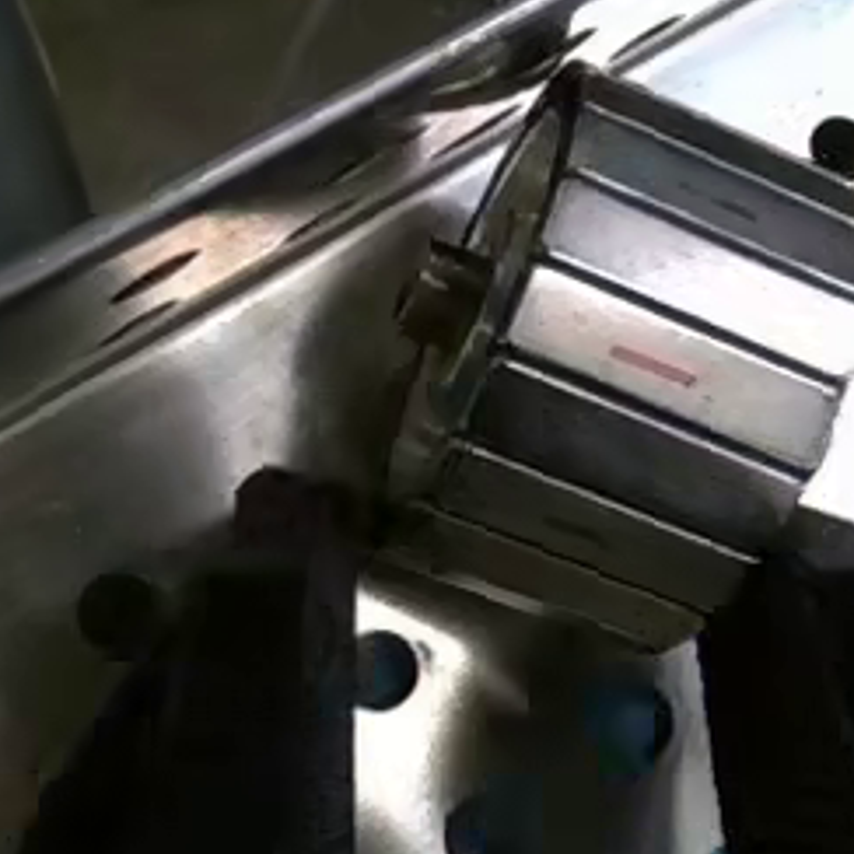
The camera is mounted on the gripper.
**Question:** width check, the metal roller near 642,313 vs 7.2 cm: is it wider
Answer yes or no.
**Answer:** no

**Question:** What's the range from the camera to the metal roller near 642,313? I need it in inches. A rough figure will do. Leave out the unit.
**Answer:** 3

